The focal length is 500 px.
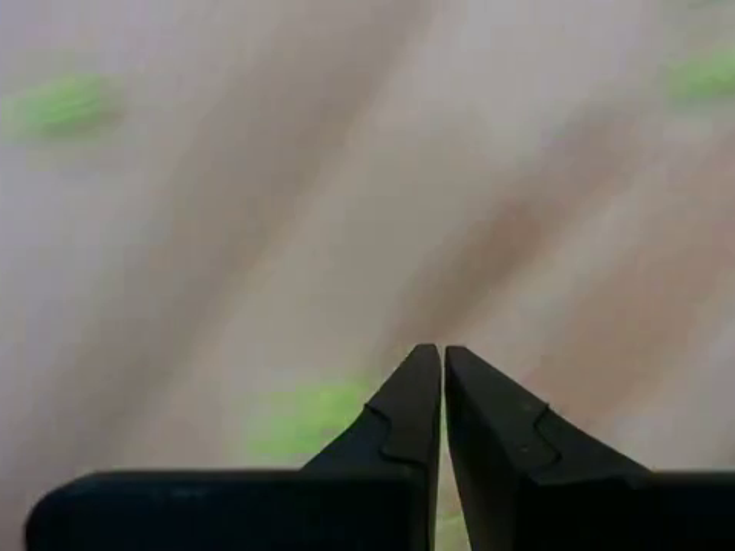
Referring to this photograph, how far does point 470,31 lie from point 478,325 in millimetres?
92

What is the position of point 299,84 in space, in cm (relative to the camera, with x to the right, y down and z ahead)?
(-2.0, -5.8, 15.2)

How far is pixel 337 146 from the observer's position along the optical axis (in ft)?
0.510

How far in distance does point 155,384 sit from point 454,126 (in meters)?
0.132

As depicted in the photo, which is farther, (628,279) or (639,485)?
(628,279)

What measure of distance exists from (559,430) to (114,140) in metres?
0.153

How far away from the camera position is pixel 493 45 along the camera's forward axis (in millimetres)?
147

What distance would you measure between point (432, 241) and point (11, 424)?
161 mm

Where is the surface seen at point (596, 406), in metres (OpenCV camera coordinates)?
(0.081, 0.046, 0.170)

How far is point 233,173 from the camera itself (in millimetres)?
159

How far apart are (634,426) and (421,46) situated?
0.148 metres

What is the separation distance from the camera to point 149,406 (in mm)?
177

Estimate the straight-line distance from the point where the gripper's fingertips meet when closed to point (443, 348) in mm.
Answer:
60

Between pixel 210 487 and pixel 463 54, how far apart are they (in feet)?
0.476

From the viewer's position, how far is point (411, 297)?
16.5 centimetres

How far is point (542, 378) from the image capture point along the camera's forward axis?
0.553ft

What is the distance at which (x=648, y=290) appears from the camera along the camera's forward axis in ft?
0.527

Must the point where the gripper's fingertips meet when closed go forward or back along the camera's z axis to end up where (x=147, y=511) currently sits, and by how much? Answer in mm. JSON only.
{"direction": "back", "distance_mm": 73}

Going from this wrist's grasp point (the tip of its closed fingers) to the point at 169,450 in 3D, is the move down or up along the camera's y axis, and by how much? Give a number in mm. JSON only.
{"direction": "down", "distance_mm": 42}

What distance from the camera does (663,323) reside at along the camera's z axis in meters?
0.163

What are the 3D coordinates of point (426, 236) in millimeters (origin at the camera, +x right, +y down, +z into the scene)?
(19, -13, 160)

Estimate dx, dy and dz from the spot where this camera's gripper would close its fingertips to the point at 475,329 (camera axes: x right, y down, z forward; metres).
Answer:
(0.020, -0.002, 0.057)

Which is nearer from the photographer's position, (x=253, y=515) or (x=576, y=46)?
(x=253, y=515)

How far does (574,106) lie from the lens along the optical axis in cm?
15.0
